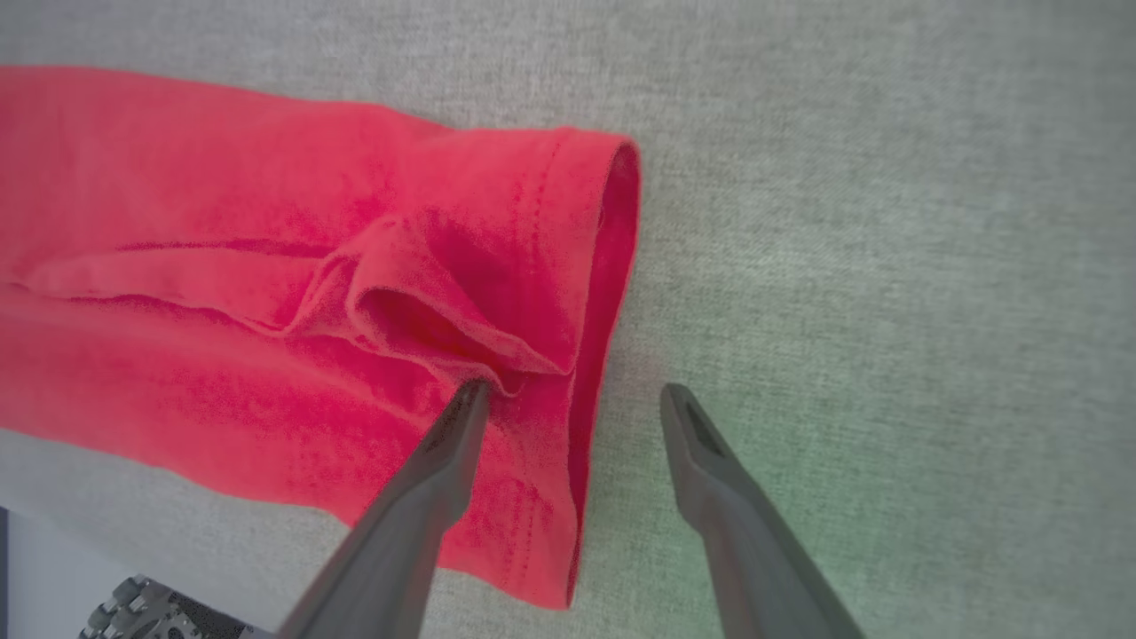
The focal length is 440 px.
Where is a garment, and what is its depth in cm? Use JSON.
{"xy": [289, 260], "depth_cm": 11.8}
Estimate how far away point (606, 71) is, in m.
0.107
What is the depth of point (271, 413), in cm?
13.1
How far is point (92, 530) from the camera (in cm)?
17.2
